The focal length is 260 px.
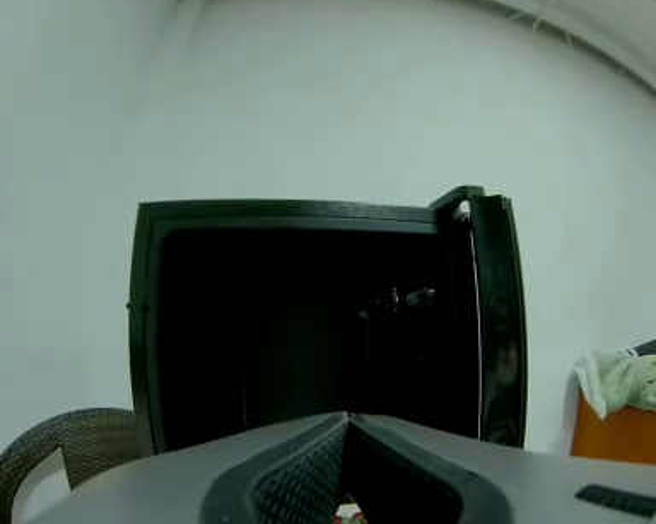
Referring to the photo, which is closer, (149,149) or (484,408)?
(484,408)

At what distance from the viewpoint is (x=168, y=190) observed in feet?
2.680

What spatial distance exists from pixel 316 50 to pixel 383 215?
3.681 feet

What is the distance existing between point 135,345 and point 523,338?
0.392 metres

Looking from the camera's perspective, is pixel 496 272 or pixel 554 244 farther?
pixel 554 244

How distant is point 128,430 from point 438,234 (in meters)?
0.817

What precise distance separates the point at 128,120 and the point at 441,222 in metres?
1.230

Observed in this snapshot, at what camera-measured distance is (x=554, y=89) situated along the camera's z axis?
1020mm

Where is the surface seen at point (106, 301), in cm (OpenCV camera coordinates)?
(-73.0, 11.2, 70.7)

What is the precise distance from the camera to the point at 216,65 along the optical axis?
0.942 meters

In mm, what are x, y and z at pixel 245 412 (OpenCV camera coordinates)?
(-179, 312, 478)

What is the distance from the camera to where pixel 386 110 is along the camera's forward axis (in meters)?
0.915

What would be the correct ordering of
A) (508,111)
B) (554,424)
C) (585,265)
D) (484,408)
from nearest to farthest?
(484,408) → (554,424) → (585,265) → (508,111)

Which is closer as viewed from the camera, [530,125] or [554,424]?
[554,424]

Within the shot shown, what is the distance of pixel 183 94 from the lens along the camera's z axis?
0.903 m

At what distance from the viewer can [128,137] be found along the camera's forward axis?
2.778 ft

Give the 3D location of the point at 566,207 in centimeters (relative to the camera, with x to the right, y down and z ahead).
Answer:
(103.7, -26.9, 87.2)

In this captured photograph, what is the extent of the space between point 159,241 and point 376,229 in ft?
0.749

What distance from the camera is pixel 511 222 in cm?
23.6

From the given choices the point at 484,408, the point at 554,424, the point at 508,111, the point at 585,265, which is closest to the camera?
the point at 484,408

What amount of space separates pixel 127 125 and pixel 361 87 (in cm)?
94.3

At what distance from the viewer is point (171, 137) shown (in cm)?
85.8

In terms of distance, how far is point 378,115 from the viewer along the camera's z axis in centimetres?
90.8
